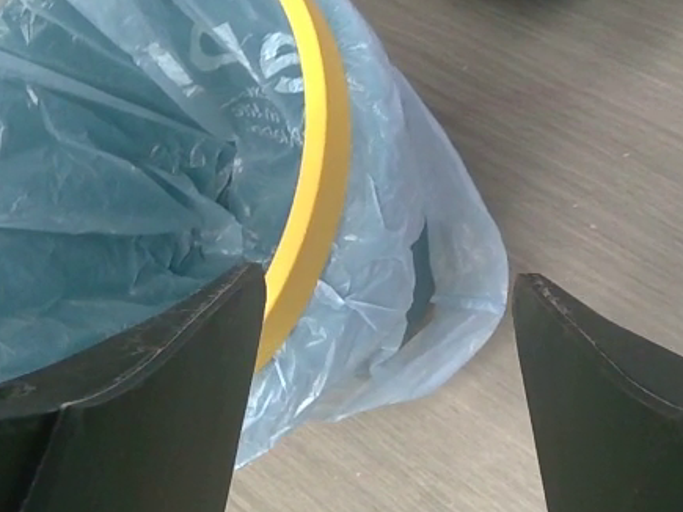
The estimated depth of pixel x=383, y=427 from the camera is 49.5 cm.
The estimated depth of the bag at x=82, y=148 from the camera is 37.3 cm.
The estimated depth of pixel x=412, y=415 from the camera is 49.0 cm.
